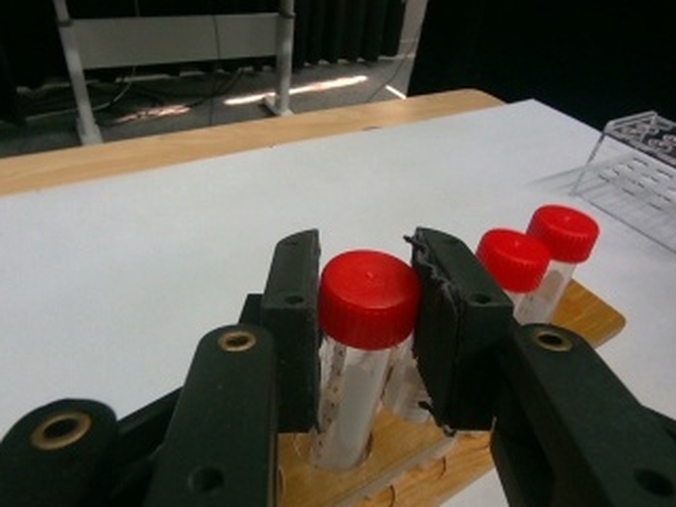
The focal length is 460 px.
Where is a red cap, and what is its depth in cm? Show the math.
Position in the image: (368, 301)
Opposite edges: (369, 252), (369, 349)
Apparent span = 349 - 252 = 97 px
Physical span ≈ 2.0 cm
Distance from the camera = focal length × physical span / apparent span = 460 × 2.0 / 97 = 9.5 cm
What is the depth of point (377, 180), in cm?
41.5
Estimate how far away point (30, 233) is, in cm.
31.1
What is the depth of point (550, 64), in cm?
119.8
